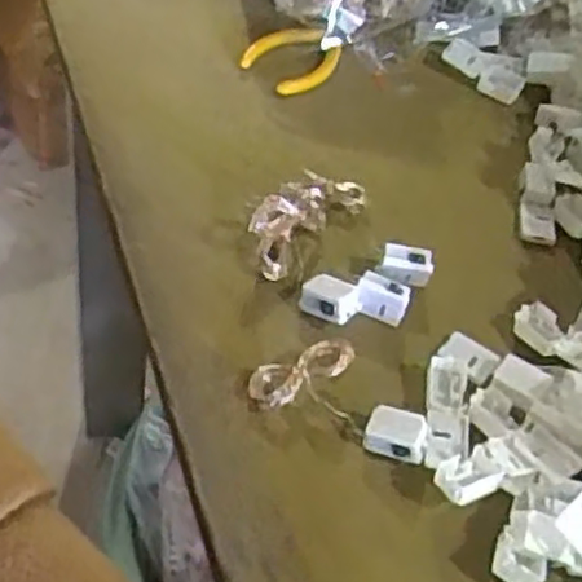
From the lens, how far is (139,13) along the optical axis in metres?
0.565

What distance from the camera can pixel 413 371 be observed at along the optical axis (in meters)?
0.428

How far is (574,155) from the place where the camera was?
52.5 centimetres

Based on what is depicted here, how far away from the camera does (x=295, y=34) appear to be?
54.9cm

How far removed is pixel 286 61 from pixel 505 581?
12.98 inches

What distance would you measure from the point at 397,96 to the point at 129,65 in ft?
0.557

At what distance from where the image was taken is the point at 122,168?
1.571 feet

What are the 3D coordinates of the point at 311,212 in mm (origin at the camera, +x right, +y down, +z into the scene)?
(10, -41, 454)

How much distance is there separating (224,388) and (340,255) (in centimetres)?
10.6

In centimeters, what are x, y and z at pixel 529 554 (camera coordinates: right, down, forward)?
(9.7, 10.7, 35.9)

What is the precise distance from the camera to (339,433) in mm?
396

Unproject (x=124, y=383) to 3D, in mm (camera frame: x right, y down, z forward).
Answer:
(-200, 111, 1026)

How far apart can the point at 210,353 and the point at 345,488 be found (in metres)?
0.090

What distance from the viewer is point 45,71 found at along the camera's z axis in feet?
4.023

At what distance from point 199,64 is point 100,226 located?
291mm

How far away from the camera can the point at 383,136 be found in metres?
0.526

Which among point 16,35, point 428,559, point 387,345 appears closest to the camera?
point 428,559

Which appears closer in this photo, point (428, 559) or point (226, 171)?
point (428, 559)

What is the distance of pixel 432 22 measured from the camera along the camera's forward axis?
0.575m

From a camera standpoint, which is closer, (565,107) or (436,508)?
(436,508)

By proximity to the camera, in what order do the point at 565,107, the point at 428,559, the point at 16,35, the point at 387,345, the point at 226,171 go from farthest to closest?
the point at 16,35 → the point at 565,107 → the point at 226,171 → the point at 387,345 → the point at 428,559

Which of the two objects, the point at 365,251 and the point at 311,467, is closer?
the point at 311,467

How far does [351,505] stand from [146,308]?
0.134 meters
